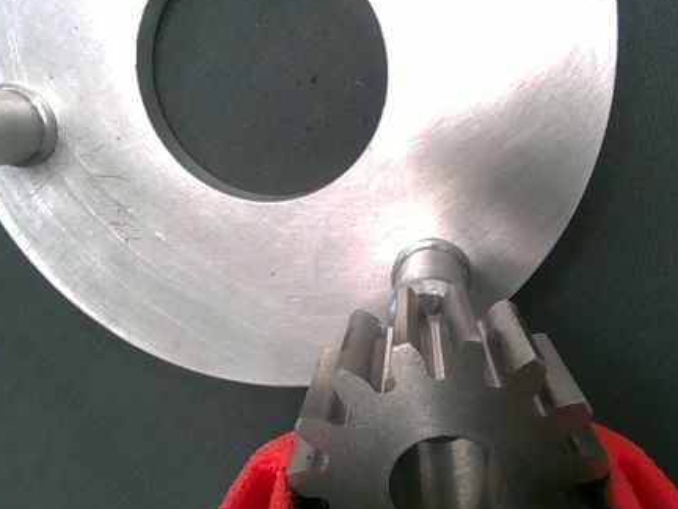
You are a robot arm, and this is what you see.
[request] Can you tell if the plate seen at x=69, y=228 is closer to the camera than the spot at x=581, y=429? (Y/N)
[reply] N
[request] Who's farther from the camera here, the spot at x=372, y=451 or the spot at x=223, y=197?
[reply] the spot at x=223, y=197
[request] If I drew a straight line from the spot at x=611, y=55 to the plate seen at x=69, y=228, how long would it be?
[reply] 4.6 inches
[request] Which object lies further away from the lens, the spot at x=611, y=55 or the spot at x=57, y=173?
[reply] the spot at x=57, y=173
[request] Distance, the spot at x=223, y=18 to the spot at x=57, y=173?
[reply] 1.9 inches
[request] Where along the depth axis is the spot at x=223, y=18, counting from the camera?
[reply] 5.0 inches
